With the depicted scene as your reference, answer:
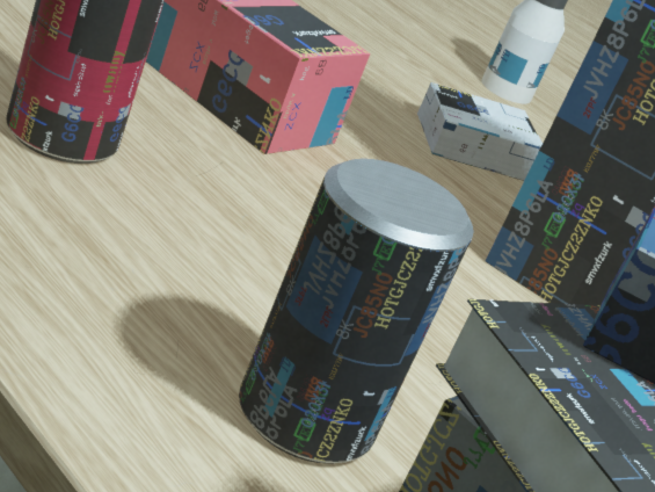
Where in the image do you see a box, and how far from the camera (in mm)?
(478,131), 880 mm

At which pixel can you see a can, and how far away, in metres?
[353,309], 0.500 metres

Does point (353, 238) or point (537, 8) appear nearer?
point (353, 238)

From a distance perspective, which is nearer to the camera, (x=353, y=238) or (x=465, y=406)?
(x=465, y=406)

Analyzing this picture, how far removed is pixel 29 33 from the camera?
0.670m

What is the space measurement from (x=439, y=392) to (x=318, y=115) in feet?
0.816

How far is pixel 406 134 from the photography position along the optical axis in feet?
2.962

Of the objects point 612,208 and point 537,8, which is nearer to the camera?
point 612,208

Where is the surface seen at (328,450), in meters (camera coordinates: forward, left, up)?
(0.535, 0.000, -0.088)

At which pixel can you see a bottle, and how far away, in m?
(528, 43), 1.022 m

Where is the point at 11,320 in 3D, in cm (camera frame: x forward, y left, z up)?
(55.2, 14.2, -3.3)

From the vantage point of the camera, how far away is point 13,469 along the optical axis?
0.512m

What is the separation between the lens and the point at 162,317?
1.956ft

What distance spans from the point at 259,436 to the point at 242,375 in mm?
43

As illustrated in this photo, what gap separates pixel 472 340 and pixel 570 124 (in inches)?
13.95

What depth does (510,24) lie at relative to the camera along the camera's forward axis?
1.031 metres

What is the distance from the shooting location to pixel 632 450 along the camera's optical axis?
13.75 inches

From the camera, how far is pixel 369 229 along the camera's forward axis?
0.485 m

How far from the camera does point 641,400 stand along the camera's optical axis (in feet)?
1.231

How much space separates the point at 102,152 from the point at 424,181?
0.237 meters
